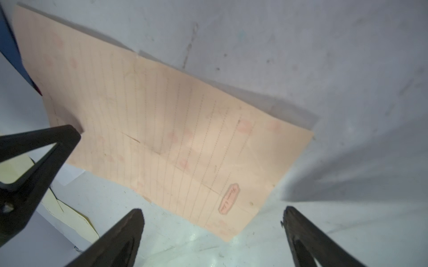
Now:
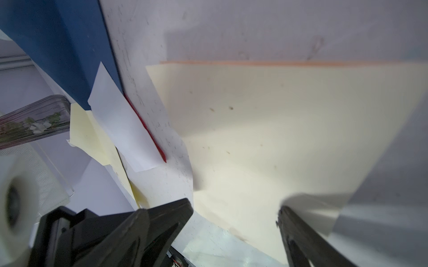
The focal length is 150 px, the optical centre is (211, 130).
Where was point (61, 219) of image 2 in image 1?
moved
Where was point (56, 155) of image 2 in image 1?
out of view
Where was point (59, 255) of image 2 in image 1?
out of view
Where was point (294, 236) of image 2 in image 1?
on the gripper
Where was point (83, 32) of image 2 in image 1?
out of view
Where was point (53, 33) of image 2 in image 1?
out of view
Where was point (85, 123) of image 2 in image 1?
out of view
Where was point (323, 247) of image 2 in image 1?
on the gripper
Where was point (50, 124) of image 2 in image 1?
out of view
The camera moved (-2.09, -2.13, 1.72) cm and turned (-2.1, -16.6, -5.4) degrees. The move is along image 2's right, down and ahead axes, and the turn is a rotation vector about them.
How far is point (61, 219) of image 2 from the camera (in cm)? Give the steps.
Same point in image 1: it moved, so can't triangulate
Estimated depth ≈ 12.0 cm
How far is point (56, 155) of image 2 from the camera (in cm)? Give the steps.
Same point in image 1: out of view, so can't triangulate
Estimated depth ≈ 57.5 cm
